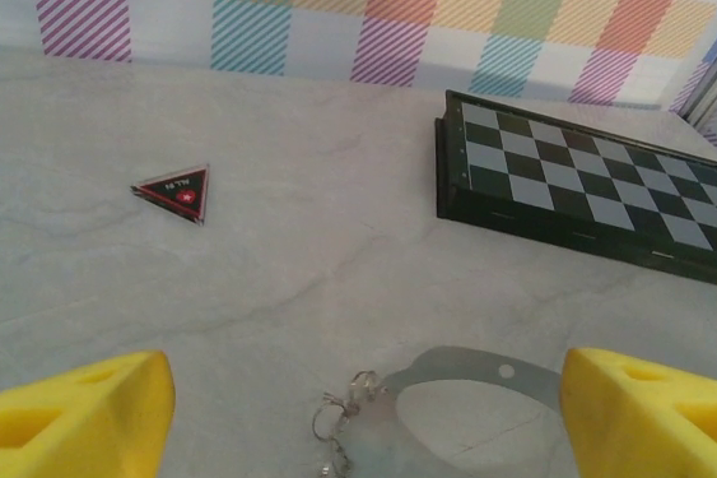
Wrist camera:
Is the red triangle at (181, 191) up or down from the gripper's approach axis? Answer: down
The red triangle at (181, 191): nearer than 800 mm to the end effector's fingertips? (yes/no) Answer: yes
